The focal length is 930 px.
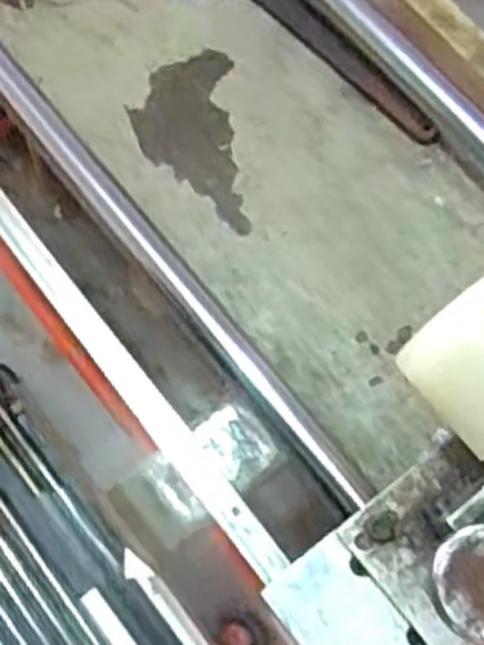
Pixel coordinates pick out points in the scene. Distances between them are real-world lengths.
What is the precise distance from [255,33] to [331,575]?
0.422 metres

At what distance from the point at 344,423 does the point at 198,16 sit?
0.346m

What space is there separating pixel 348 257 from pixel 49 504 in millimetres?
284

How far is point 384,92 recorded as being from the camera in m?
0.720

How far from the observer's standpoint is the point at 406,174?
2.309 feet

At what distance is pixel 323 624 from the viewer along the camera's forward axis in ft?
1.819

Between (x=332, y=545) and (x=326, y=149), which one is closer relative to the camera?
(x=332, y=545)

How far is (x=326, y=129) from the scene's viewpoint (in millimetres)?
712

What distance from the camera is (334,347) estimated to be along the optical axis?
685mm

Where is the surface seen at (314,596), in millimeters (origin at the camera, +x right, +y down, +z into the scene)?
(42, 161, 558)

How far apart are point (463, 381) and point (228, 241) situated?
12.53 inches

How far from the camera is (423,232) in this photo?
698 millimetres

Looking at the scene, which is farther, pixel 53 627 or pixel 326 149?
pixel 326 149

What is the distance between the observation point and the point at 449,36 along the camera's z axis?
0.711 meters

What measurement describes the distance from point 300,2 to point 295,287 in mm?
234

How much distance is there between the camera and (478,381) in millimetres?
413

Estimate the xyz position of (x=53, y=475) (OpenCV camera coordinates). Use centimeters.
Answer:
(-11.8, 9.5, 57.5)

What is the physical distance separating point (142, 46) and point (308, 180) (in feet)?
0.592

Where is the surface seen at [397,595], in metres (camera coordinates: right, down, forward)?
(0.088, 0.156, 0.545)

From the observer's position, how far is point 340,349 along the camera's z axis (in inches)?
26.91
